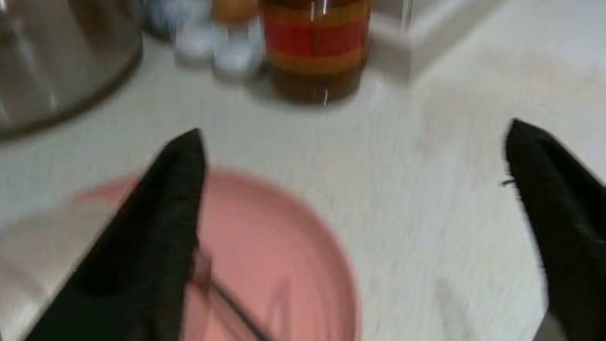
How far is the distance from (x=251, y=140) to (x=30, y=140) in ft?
0.601

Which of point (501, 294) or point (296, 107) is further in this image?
point (296, 107)

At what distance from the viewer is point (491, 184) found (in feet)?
1.158

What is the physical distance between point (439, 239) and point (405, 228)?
0.022 meters

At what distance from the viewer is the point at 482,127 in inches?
15.84

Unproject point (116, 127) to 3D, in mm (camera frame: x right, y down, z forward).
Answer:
(-156, -36, 425)

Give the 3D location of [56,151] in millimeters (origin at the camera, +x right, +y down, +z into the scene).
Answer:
(-196, -15, 405)

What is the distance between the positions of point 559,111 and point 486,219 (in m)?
0.148

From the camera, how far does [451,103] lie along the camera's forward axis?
0.426 m

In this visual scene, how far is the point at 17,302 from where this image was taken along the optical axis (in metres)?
0.265

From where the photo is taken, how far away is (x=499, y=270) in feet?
0.977

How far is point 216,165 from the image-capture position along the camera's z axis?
0.382 m

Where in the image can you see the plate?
(292, 276)

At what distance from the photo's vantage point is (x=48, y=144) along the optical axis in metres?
0.413

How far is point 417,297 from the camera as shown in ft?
0.944

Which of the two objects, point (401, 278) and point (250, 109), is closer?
point (401, 278)

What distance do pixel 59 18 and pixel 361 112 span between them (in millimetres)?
242
